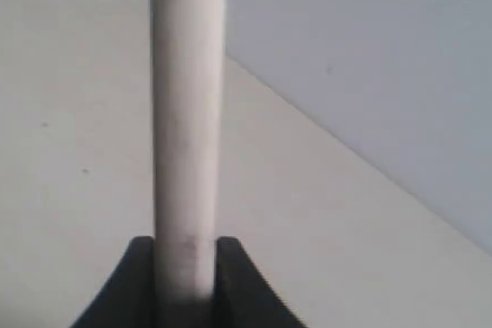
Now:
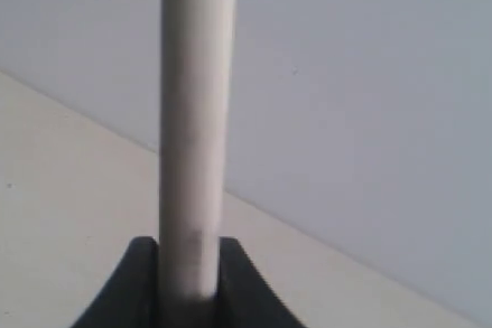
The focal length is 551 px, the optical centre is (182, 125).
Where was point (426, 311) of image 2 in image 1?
out of view
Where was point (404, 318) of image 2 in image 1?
out of view
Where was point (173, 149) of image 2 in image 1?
moved
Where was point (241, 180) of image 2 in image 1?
[413, 167]
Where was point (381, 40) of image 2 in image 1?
out of view
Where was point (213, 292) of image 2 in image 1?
moved
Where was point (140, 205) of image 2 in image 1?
[307, 165]
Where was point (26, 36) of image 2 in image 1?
out of view
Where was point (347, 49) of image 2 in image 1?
out of view
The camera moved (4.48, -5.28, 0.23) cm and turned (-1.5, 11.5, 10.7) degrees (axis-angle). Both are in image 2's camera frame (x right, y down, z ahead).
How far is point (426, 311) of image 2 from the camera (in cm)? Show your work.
Match in image 1: out of view, so can't triangulate
Depth by eye ≈ 46.3 cm
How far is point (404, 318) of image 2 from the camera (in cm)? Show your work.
Match in image 1: out of view, so can't triangulate
Depth by eye ≈ 44.3 cm
